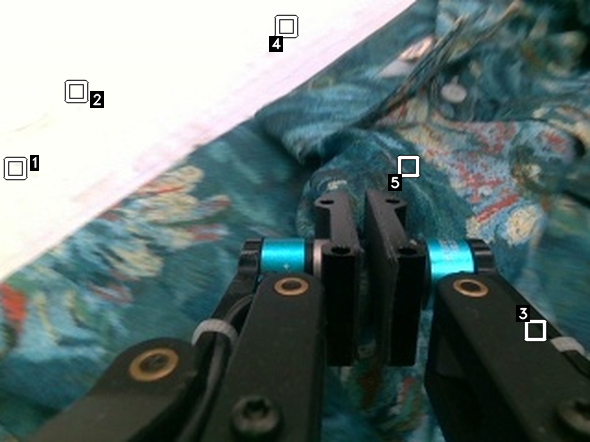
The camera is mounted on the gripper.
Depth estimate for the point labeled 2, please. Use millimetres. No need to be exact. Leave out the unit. 212
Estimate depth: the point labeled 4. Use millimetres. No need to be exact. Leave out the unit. 262
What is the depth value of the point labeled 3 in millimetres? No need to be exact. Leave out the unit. 60
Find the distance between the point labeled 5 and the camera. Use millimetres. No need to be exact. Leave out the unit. 168
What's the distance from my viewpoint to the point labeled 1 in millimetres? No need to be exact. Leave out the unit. 180
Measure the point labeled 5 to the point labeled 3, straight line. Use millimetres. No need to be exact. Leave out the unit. 116
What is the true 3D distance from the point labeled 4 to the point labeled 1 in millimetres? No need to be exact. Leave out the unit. 177
